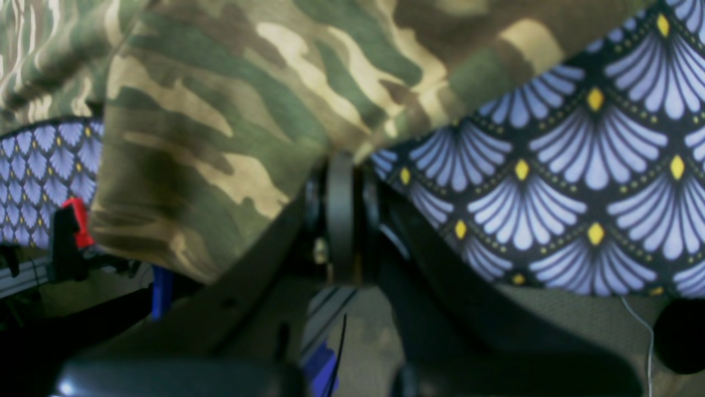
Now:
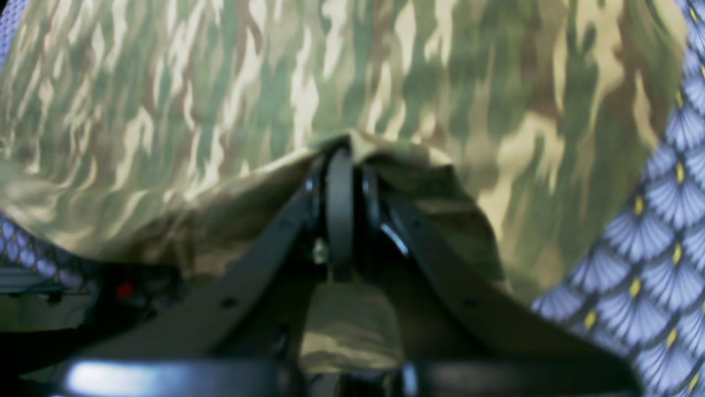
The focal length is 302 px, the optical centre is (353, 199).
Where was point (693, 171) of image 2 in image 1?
out of view
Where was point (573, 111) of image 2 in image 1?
out of view
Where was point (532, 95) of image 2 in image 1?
out of view
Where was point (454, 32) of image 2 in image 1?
out of view
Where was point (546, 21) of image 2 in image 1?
out of view
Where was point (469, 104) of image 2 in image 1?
out of view
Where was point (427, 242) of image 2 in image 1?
on the gripper
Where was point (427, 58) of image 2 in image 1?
out of view
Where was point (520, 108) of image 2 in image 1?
out of view
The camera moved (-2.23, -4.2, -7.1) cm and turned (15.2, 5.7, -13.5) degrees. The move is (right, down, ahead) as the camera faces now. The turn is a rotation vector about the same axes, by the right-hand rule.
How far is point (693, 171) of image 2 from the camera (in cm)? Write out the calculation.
In image 1: out of view, so can't triangulate
Estimated depth ~ 15.0 cm
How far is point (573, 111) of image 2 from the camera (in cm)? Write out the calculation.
In image 1: out of view, so can't triangulate
Estimated depth ~ 15.9 cm
